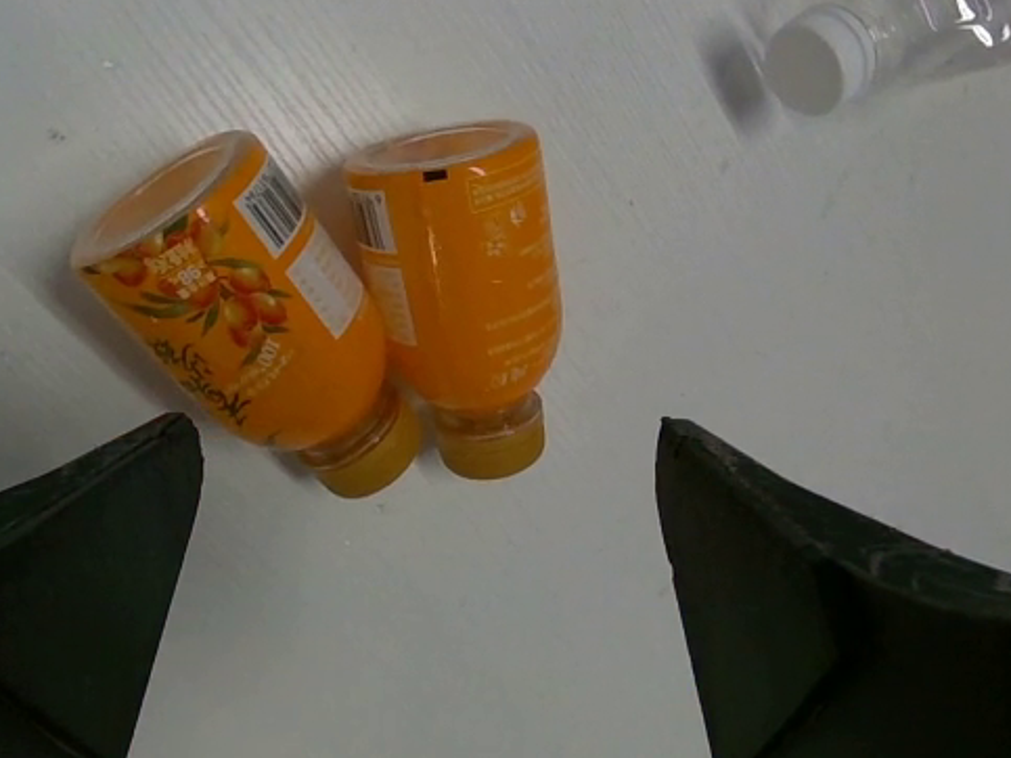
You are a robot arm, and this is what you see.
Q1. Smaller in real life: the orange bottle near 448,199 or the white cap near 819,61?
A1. the white cap

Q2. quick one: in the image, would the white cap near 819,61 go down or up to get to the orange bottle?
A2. down

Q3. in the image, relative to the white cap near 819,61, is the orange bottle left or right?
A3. left

